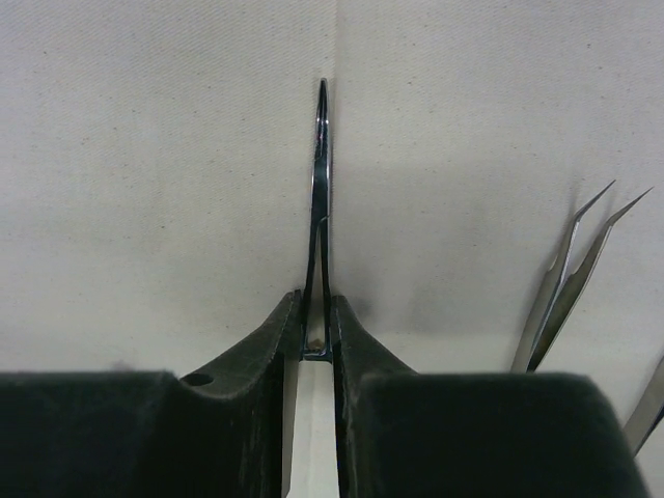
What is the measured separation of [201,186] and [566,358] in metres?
0.148

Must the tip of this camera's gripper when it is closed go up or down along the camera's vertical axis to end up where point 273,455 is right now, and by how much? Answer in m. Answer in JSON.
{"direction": "down", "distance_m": 0.020}

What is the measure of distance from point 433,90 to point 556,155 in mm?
42

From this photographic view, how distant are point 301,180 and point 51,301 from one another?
0.110 metres

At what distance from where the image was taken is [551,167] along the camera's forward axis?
0.119 m

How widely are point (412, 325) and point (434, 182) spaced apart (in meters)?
0.056

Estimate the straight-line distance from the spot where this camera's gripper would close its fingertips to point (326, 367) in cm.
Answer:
3.1

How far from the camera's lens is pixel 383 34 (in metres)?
0.104

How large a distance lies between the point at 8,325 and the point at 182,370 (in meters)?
0.070

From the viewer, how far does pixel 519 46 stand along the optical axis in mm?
104

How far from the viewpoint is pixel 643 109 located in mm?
110

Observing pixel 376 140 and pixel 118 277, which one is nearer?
pixel 376 140

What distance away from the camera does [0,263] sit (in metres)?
0.145

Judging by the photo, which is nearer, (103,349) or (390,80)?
(390,80)

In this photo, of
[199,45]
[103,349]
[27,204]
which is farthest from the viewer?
[103,349]

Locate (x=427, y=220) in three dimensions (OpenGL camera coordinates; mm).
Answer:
(29, 10, -129)

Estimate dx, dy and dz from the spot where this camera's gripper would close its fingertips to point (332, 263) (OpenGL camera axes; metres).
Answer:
(0.005, 0.016, 0.010)

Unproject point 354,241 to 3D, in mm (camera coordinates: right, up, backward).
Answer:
(6, 4, -135)

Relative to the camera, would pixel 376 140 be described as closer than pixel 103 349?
Yes

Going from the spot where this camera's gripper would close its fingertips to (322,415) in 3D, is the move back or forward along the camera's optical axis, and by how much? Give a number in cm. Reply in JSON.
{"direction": "forward", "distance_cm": 2.9}

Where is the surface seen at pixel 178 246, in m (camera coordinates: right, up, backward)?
(-0.053, 0.002, -0.139)

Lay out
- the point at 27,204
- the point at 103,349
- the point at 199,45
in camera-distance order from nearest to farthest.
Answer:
1. the point at 199,45
2. the point at 27,204
3. the point at 103,349

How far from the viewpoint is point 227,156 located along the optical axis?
0.122 metres

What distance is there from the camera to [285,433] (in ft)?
0.314

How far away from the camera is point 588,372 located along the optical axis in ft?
0.522

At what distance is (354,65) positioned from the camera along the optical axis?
0.354ft
